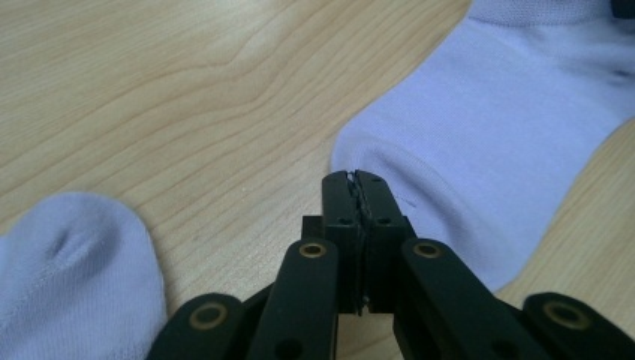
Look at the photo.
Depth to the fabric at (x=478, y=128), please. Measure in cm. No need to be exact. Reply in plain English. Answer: It's roughly 14 cm from the lens.
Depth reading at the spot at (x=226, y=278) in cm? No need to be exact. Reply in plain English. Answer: About 11 cm.
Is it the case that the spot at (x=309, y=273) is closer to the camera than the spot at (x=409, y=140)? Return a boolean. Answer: True
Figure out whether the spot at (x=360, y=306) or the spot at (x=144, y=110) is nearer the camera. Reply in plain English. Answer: The spot at (x=360, y=306) is nearer the lens.
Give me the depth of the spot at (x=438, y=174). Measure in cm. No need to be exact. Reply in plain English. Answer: Estimated at 11 cm.
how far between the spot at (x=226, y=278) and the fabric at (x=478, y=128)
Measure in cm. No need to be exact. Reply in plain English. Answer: Straight line: 12 cm.
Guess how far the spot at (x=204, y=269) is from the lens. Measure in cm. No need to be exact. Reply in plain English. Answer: Estimated at 11 cm.
